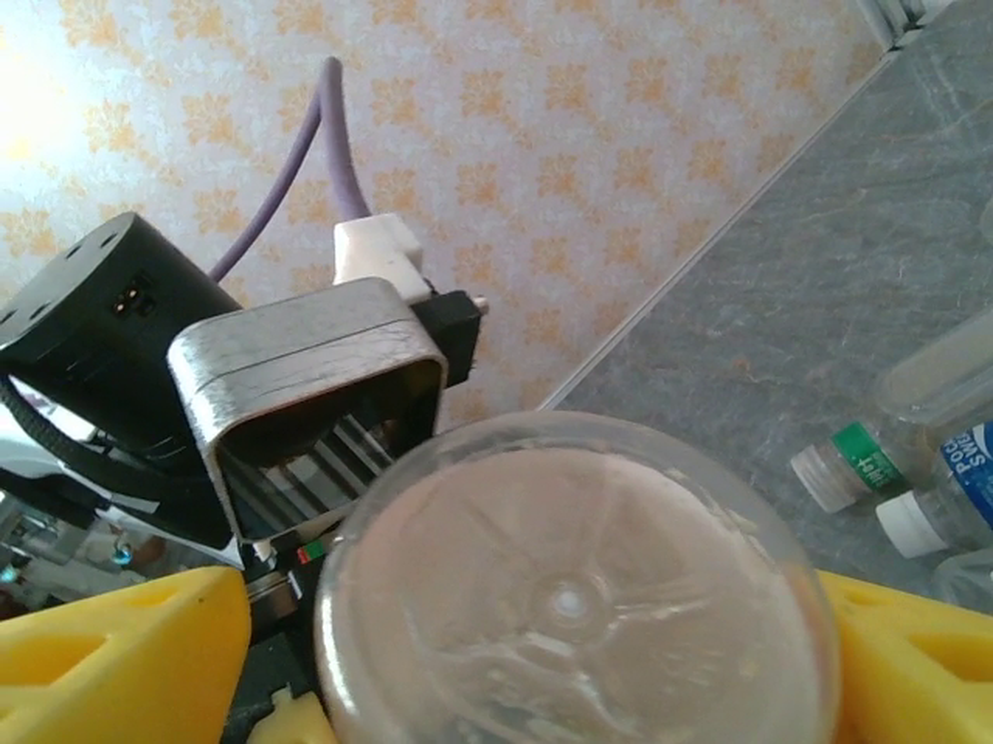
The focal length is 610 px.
1. Is a right pan the correct fix for the white-capped bottle at <947, 515> being off-centre?
yes
2. If this photo were flipped left to right, which half would the white-capped bottle at <947, 515> appear in, left or right?
left
3. If someone looks at a mirrored copy of this photo, which side, left or right, should they search for the white cap at <902, 518>?
left
